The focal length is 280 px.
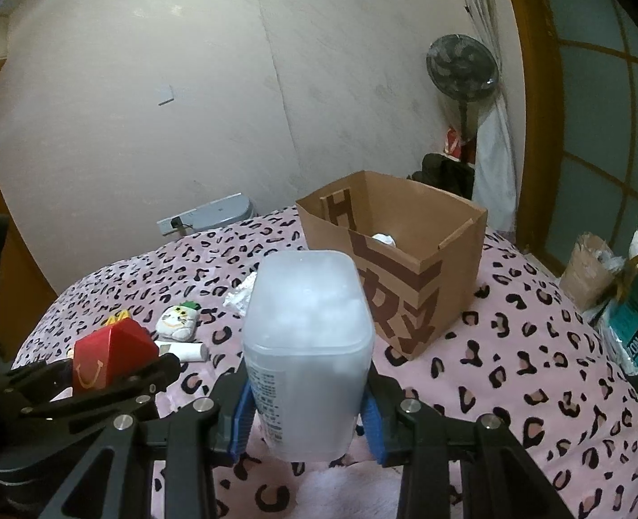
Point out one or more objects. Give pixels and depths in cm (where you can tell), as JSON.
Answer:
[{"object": "clear plastic cotton-swab box", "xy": [307, 346]}, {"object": "bag", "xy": [401, 256], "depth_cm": 25.0}]

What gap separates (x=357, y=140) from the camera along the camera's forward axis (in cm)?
132.7

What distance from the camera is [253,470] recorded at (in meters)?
0.242

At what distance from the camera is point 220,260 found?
2.054ft

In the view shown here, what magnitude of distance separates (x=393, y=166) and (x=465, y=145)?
425 millimetres

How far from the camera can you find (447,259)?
0.860 ft

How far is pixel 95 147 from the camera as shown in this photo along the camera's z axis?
101.5 centimetres

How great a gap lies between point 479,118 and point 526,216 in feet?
1.761

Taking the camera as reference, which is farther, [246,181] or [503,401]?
[246,181]

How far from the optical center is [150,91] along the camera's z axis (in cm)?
97.0

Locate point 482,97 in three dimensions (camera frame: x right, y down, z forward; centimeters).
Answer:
(76.2, -76.5, 95.9)

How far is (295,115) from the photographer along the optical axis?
1205 millimetres

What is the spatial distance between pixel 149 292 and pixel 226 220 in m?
0.565

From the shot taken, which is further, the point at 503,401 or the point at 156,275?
the point at 156,275

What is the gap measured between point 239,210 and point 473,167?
1178 mm

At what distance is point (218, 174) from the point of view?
128.2cm

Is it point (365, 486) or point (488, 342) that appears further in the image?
point (488, 342)

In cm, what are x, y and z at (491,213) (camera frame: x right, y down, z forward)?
(86.5, -24.3, 118.7)
